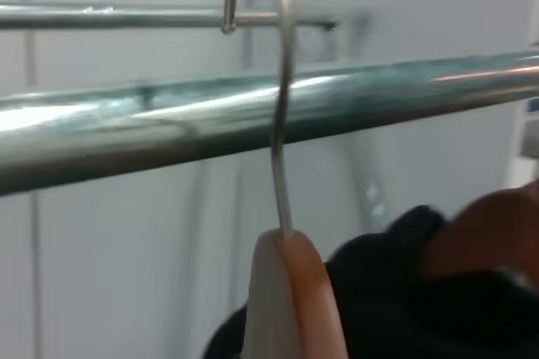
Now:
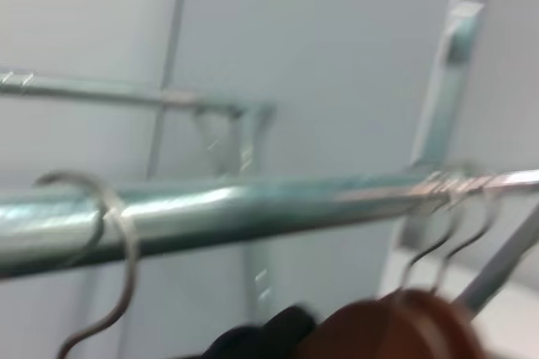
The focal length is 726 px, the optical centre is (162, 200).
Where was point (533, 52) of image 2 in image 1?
out of view
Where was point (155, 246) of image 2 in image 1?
[262, 136]
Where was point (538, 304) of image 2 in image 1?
out of view
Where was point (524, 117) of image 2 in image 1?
out of view
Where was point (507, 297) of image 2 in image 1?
out of view
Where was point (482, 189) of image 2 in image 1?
out of view
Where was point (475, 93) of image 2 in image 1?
out of view
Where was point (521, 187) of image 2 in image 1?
out of view
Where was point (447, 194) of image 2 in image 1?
out of view
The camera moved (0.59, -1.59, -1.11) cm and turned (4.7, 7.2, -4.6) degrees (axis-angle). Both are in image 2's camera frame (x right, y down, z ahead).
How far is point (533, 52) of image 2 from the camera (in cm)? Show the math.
Match in image 1: out of view, so can't triangulate
Depth by eye ≈ 190.3 cm
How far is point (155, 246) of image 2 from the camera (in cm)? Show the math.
Match in image 1: (262, 136)
Lens distortion: small
Without the rotation = (262, 136) rotated by (-4.7, -7.2, 4.6) degrees = (172, 201)
Parallax in y = 201 - 246 = -45 px
Pixels from centre = 201 - 200 = 1 px
Depth = (focal length × move down - pixels from centre × move ahead) / parallax = (726 × (-1.59) - 1 × (-1.11)) / (-45) = (-1154.34 - (-1.11)) / (-45) = -1153.23 / (-45) = 25.6 cm
